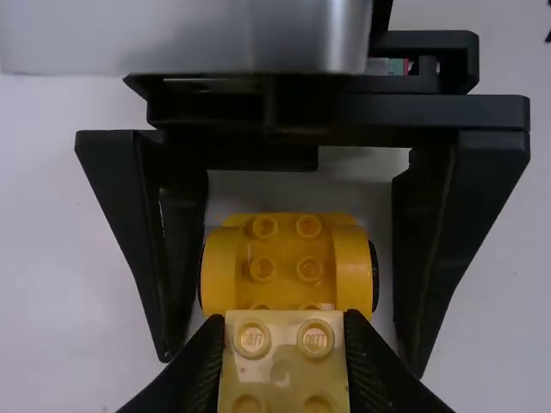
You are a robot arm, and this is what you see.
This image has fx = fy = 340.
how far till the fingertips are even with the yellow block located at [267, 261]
Approximately 0.028 metres.
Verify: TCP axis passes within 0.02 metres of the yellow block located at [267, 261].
Yes.
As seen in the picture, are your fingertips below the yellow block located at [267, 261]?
Yes.
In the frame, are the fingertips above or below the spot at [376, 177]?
Below.
